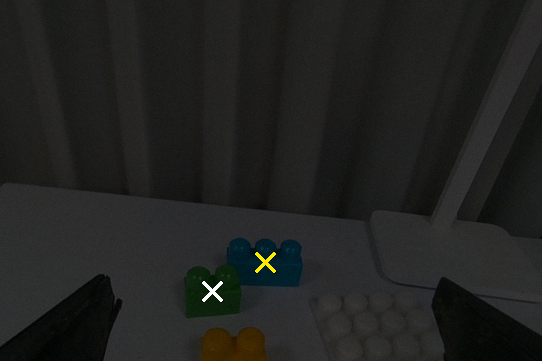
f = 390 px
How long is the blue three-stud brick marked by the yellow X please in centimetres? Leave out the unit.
9.7
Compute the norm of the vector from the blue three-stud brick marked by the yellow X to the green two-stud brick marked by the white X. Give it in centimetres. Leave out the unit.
8.4
